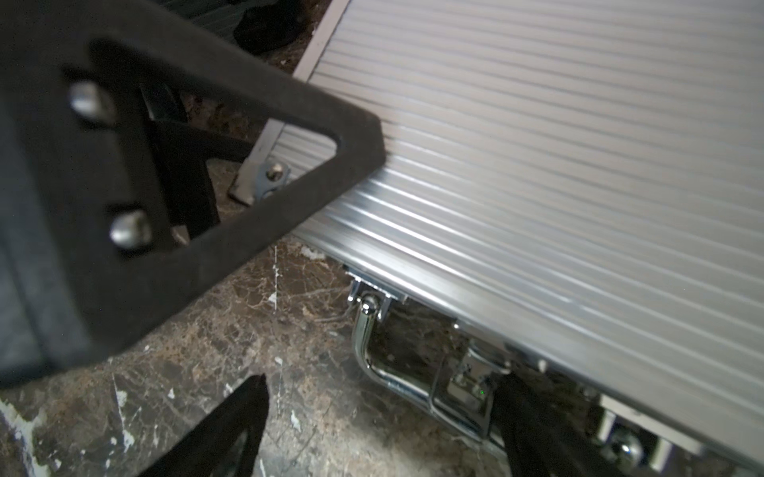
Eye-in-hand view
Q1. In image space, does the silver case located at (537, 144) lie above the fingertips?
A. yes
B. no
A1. A. yes

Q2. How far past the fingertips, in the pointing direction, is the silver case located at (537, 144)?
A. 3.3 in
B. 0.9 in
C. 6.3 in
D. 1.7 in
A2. B. 0.9 in

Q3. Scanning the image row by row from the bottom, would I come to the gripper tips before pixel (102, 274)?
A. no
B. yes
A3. B. yes

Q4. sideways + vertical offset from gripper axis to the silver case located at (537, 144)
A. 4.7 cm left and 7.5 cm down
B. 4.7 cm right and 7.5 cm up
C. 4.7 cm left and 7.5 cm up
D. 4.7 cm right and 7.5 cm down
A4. B. 4.7 cm right and 7.5 cm up

